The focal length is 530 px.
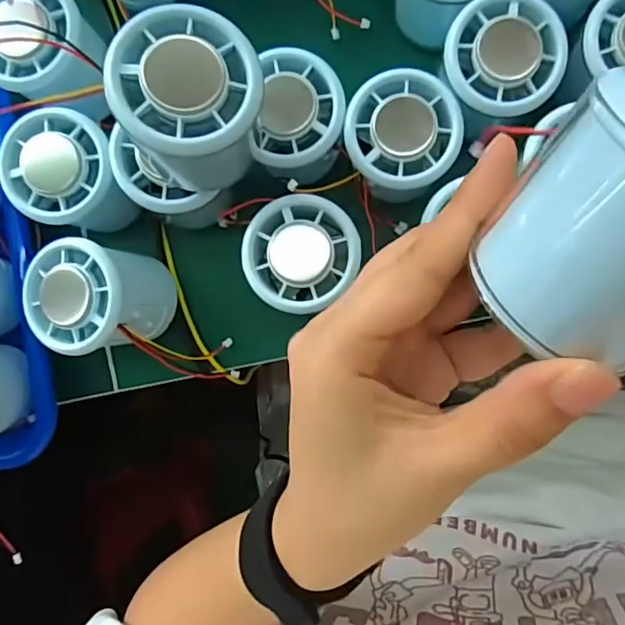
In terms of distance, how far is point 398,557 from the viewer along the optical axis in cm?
31.9

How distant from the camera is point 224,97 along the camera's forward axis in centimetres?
20.9

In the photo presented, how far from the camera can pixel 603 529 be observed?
0.347 m

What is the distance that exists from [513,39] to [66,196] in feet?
0.759

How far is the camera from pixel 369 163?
0.261 meters

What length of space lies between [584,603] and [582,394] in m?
0.190

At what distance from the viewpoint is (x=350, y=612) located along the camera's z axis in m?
0.280

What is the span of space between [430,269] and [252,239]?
13.1cm

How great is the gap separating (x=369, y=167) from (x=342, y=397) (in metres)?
0.144

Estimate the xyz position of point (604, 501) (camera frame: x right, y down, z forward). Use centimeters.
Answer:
(20.5, 13.2, 36.1)

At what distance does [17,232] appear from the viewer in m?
0.299

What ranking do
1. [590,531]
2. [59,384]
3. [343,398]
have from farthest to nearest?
[590,531] → [59,384] → [343,398]

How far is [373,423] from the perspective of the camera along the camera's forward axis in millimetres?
157

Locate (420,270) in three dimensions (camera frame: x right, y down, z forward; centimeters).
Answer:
(3.1, -1.2, 15.1)

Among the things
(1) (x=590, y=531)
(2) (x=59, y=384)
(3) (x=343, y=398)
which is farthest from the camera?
(1) (x=590, y=531)

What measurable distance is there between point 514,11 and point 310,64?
0.327 feet

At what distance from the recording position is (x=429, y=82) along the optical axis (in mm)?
258

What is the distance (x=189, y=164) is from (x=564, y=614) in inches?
10.92

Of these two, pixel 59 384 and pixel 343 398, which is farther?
pixel 59 384

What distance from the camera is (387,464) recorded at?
15.7 cm

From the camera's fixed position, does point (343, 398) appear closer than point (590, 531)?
Yes

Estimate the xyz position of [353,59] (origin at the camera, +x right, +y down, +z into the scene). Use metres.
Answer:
(0.025, -0.144, 0.305)
